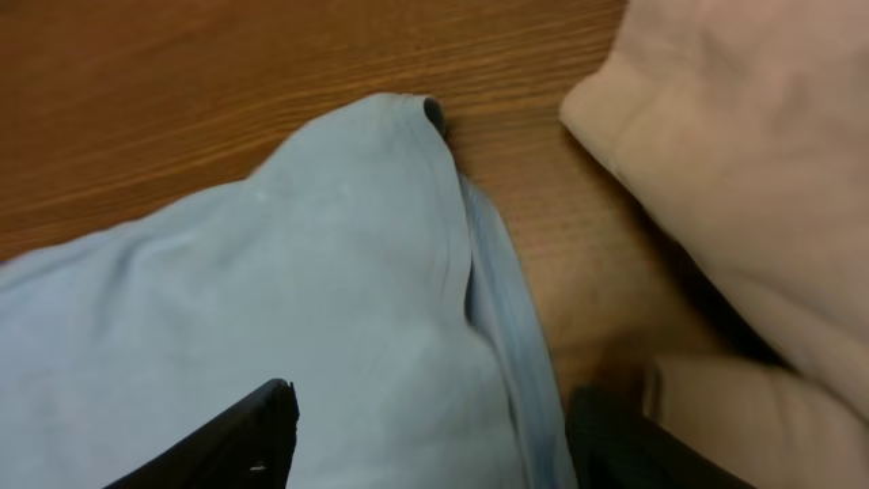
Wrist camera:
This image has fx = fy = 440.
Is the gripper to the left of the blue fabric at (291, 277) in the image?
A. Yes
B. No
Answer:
B
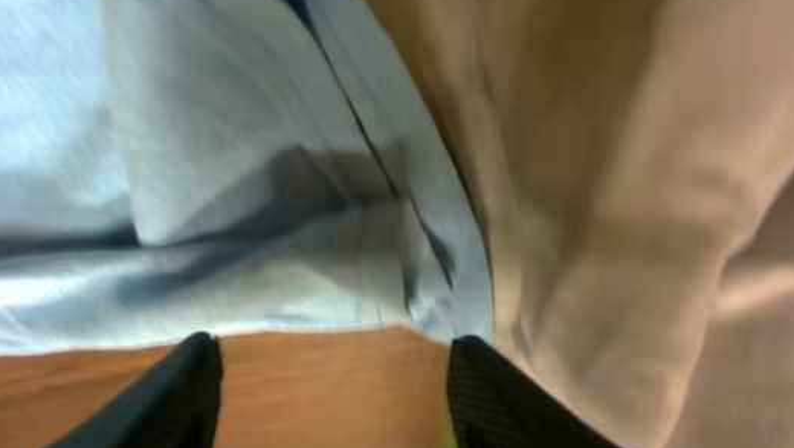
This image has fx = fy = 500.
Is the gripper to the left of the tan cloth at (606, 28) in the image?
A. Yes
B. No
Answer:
A
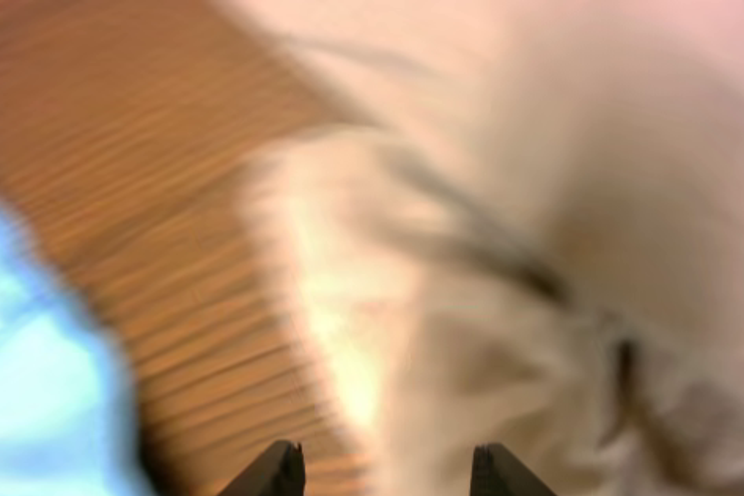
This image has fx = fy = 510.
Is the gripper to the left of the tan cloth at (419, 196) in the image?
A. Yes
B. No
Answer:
A
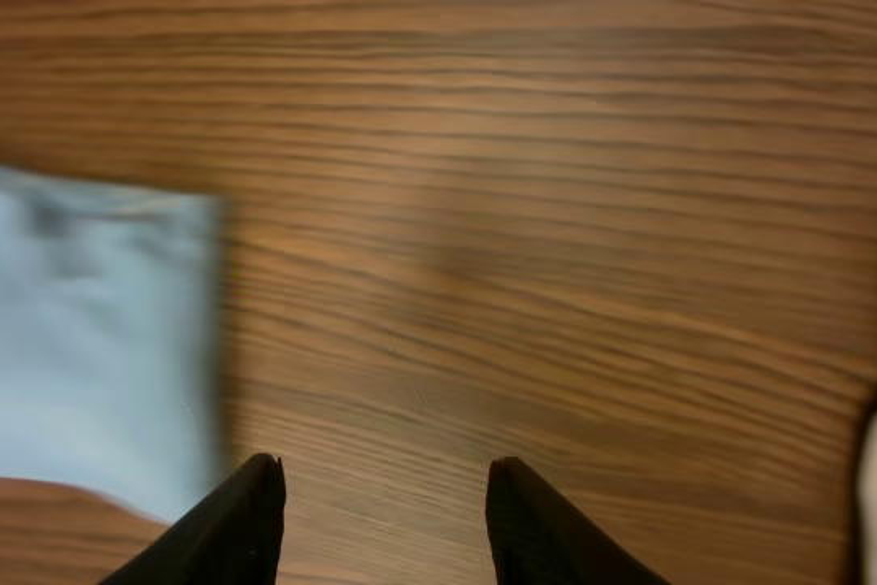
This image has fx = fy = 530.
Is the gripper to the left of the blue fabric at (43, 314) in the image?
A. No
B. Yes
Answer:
A
